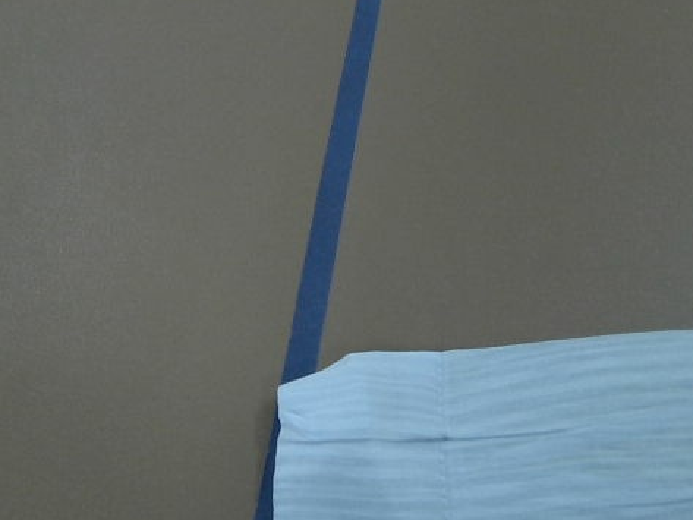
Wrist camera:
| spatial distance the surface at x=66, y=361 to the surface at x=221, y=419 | 2.1 in |
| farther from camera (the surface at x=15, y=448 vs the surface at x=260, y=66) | the surface at x=260, y=66 |
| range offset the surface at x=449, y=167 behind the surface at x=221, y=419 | 1.7 in |
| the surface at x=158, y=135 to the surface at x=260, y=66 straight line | 1.9 in |
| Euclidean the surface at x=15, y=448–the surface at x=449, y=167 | 6.6 in |
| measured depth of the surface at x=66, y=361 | 8.2 in |
